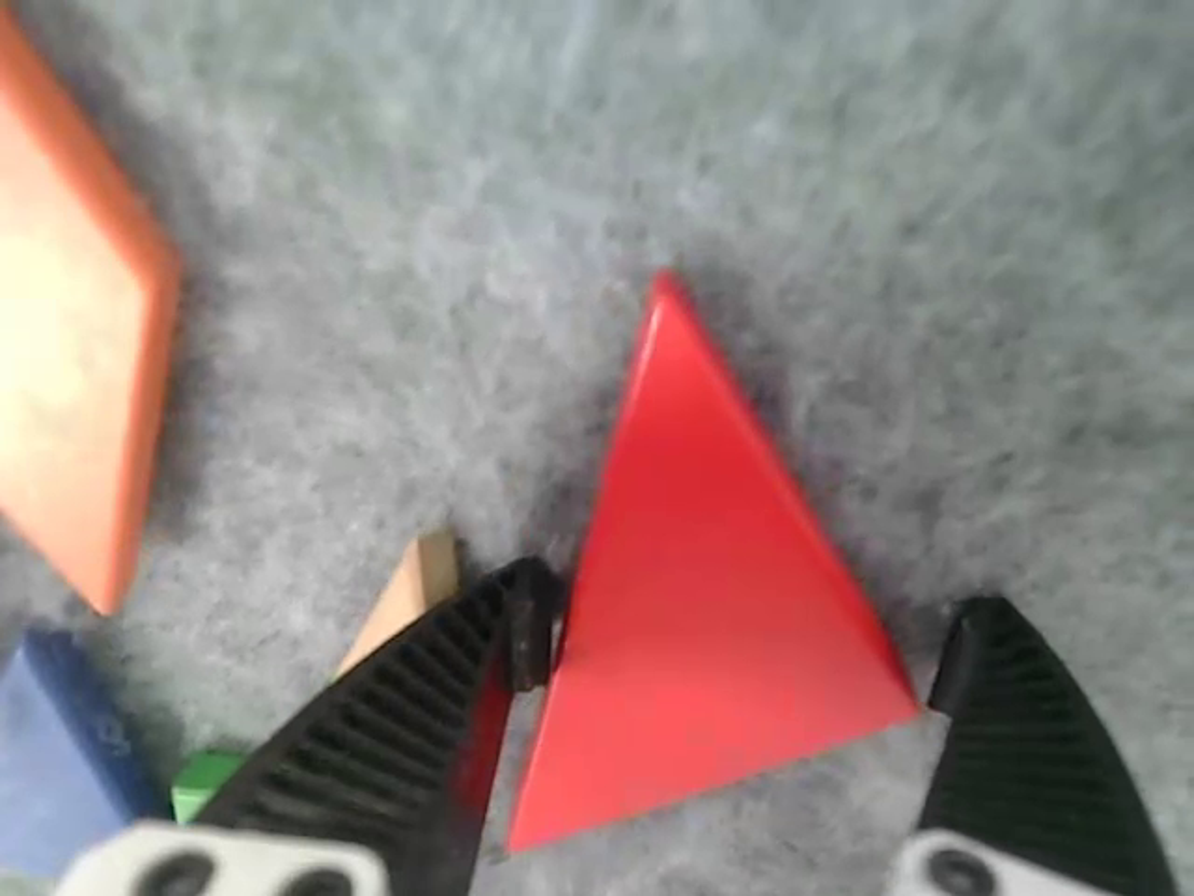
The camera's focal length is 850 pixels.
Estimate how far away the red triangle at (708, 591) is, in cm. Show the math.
Physical size ~ 4.0 cm
Endpoints: (583, 559), (886, 638)
Size in the image = sqrt((886 - 583)**2 + (638 - 559)**2) = 313 px
Depth = focal length * physical size / size in the image = 850 * 4.0 / 313 = 10.9 cm
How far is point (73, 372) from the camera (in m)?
0.10
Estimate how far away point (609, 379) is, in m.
0.10
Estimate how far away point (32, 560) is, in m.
0.12
